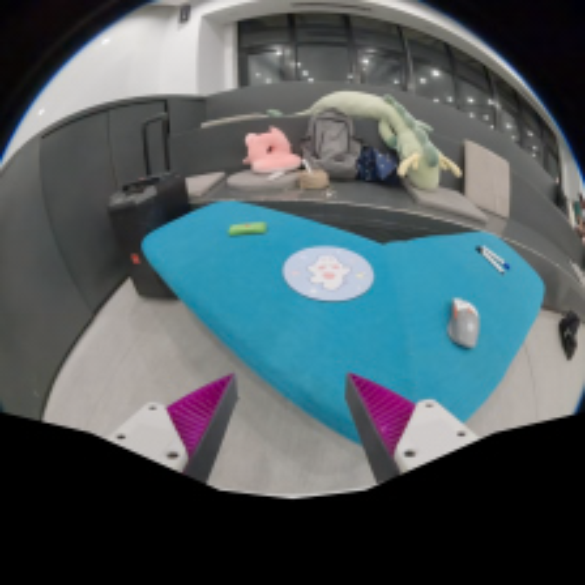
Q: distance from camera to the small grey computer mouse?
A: Approx. 32.3cm.
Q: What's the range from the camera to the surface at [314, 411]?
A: Approx. 31.1cm.
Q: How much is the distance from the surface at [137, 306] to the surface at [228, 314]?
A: Approx. 93.4cm.
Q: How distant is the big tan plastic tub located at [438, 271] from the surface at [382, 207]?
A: Not found.
